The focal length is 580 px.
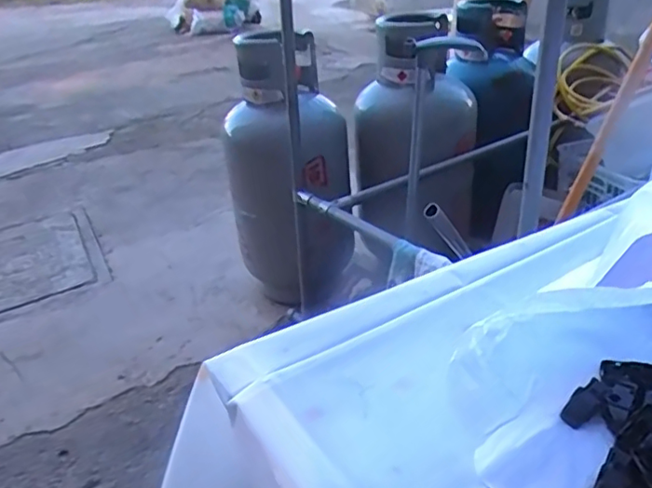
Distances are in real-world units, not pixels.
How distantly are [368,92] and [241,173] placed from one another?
0.36 m

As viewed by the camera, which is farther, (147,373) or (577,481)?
(147,373)

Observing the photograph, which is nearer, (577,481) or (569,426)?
(577,481)

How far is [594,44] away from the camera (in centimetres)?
162.6

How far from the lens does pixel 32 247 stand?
191.9 cm

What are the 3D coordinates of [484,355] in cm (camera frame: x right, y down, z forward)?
(11.7, 8.2, 42.8)

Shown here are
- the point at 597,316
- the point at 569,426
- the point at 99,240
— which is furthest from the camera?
the point at 99,240

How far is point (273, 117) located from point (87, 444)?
802mm

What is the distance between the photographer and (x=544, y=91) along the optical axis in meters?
0.69

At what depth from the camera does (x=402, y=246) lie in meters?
1.00

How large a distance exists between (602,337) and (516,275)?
0.13 metres

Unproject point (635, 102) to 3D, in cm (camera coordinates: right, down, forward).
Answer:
(72.3, -32.9, 135.7)

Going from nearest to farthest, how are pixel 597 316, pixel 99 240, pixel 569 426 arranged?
pixel 569 426, pixel 597 316, pixel 99 240

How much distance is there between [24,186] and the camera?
2.32 m

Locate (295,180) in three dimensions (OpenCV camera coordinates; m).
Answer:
(-0.065, -0.138, 1.257)

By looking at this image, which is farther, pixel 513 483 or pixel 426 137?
pixel 426 137

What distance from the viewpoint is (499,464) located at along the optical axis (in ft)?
1.33

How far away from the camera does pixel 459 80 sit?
1442 millimetres

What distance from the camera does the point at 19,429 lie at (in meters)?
1.27

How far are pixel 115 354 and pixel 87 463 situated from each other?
1.106 feet

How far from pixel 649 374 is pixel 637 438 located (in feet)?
0.21

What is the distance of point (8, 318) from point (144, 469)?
2.430 feet

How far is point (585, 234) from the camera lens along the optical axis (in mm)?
646
